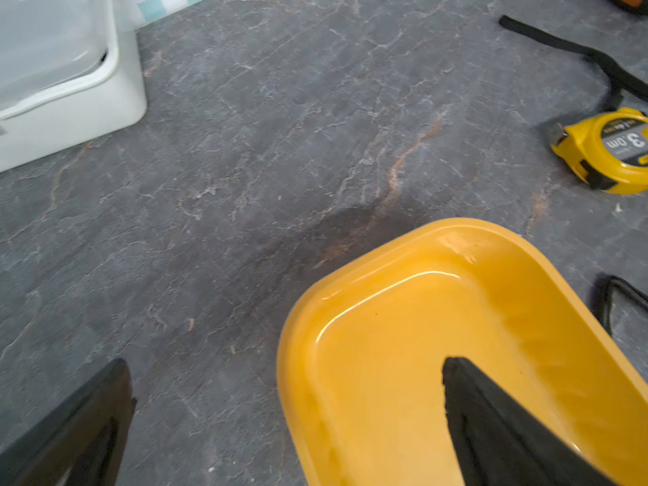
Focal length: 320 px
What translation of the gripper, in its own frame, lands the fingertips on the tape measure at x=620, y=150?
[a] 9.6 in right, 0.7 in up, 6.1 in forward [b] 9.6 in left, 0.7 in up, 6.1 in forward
a
